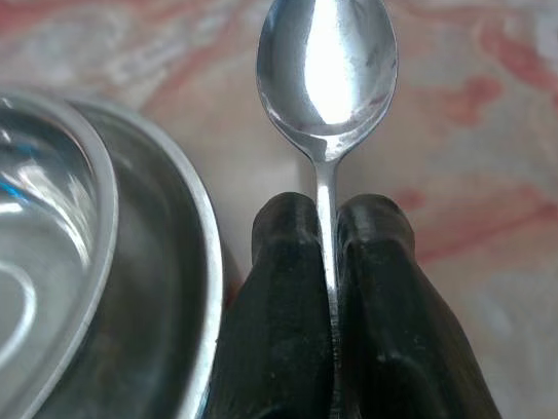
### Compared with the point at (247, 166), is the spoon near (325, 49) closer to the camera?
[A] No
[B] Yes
[B] Yes

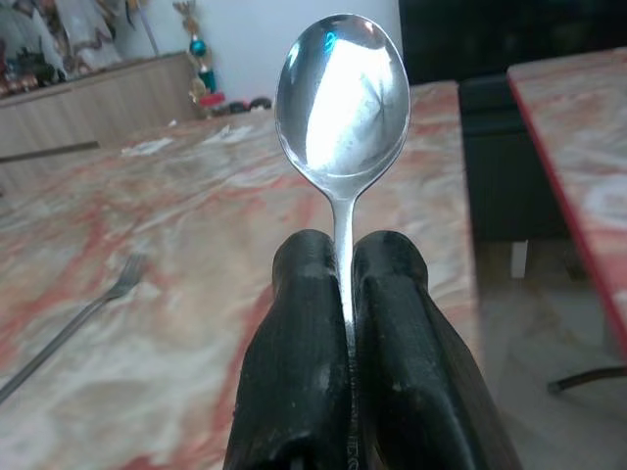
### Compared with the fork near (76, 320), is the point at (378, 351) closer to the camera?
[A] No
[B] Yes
[B] Yes

